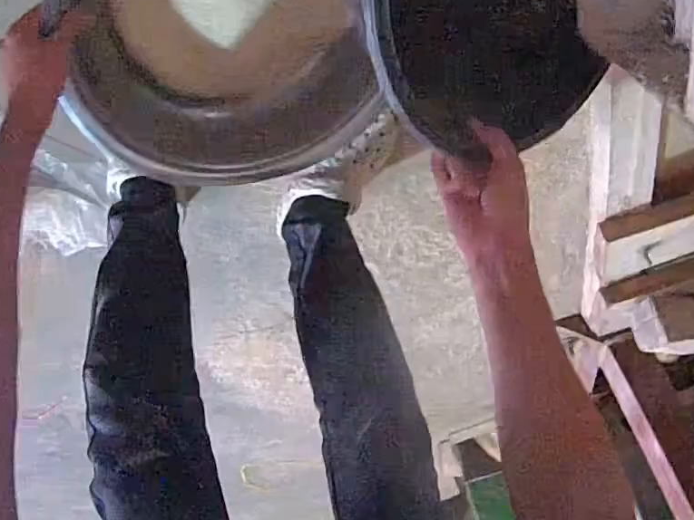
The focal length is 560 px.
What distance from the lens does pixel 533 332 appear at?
421 mm

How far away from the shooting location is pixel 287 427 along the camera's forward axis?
1.433 metres

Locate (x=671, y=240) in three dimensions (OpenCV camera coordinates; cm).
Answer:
(60.9, -2.6, 92.3)

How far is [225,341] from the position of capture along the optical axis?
114.1cm

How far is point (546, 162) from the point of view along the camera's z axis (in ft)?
3.029

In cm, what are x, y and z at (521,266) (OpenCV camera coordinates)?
(15.1, 0.7, 46.8)

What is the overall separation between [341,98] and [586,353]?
38.62 inches

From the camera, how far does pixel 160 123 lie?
24.92 inches

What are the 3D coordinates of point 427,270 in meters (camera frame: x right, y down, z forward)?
(0.154, 0.020, 1.065)

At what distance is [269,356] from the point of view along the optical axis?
119.1cm

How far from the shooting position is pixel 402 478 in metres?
0.488

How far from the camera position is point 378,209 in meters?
0.953

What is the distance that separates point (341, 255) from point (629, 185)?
0.548m

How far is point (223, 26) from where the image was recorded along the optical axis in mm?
591
